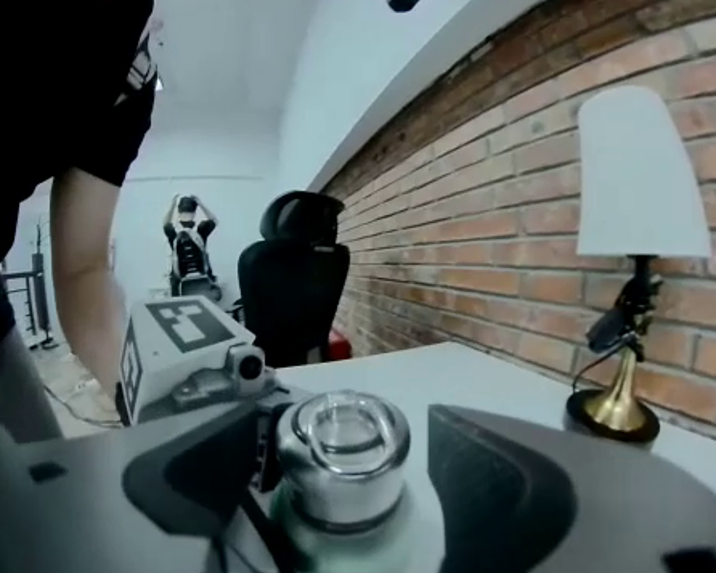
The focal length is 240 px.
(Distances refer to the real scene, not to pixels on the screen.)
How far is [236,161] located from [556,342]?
351.2cm

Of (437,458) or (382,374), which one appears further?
(382,374)

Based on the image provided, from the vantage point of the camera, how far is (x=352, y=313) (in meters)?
1.196

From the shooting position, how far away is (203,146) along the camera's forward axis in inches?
98.75

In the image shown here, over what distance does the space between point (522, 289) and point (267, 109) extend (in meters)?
3.569

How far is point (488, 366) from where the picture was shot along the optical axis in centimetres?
43.0

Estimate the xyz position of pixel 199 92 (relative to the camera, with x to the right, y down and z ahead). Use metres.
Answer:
(-1.763, -2.266, 2.009)

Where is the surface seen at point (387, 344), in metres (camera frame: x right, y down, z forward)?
(0.112, 0.214, 0.891)

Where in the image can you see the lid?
(341, 455)

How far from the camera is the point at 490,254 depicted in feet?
1.581

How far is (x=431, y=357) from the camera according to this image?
0.489 metres

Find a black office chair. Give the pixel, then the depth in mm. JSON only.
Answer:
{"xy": [292, 280], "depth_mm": 701}

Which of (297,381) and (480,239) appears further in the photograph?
(480,239)

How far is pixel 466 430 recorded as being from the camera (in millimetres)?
69

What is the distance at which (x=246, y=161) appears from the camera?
2.789 metres

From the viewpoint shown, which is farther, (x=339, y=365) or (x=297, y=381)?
(x=339, y=365)

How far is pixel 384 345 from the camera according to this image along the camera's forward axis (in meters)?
0.913

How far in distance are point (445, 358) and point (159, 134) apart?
3.807m

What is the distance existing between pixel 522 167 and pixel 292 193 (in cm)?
55.8
